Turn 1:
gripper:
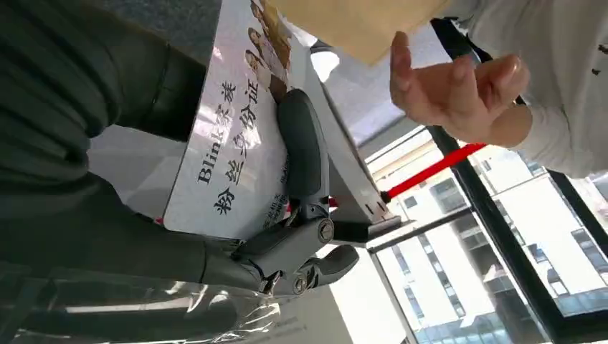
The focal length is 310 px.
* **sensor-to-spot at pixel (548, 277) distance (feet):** 10
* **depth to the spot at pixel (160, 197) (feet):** 9
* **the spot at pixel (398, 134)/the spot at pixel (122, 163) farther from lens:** spot at pixel (398, 134)
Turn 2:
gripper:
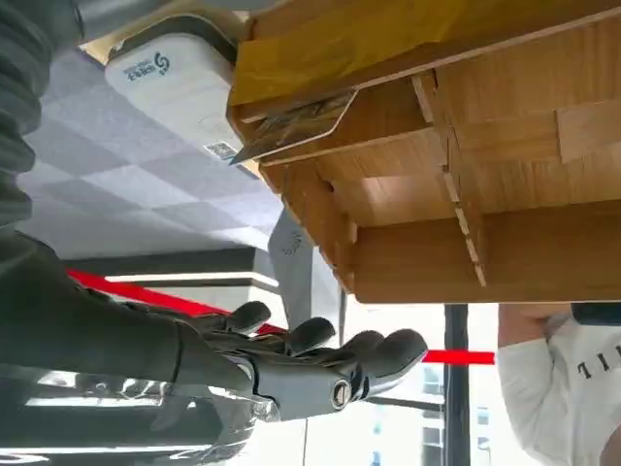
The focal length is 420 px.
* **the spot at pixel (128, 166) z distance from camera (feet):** 7
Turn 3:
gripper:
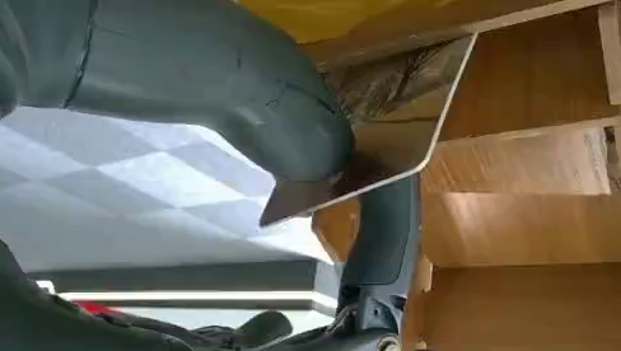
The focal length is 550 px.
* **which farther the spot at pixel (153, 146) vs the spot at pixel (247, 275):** spot at pixel (247, 275)
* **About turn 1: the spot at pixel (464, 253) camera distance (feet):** 11
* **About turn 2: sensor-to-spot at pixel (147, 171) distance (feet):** 8
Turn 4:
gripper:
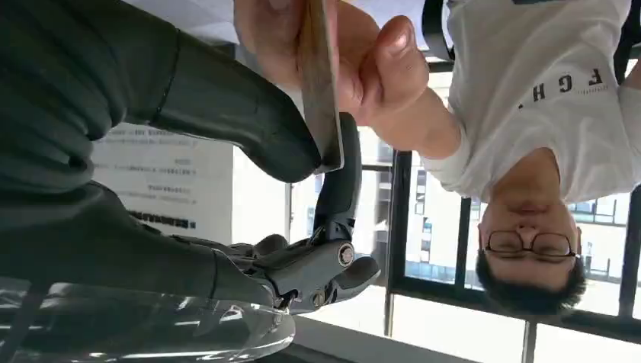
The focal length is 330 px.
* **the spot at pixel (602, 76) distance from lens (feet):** 2
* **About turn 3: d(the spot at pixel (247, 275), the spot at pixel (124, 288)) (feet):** 3
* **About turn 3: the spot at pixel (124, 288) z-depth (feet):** 12
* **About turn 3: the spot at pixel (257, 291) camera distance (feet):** 12
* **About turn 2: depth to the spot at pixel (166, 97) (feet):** 1
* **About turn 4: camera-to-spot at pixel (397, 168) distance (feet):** 12
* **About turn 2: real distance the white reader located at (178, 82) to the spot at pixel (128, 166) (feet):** 7
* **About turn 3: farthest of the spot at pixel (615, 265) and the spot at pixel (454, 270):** spot at pixel (454, 270)
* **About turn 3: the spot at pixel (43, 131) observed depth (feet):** 7
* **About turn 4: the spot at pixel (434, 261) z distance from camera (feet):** 12
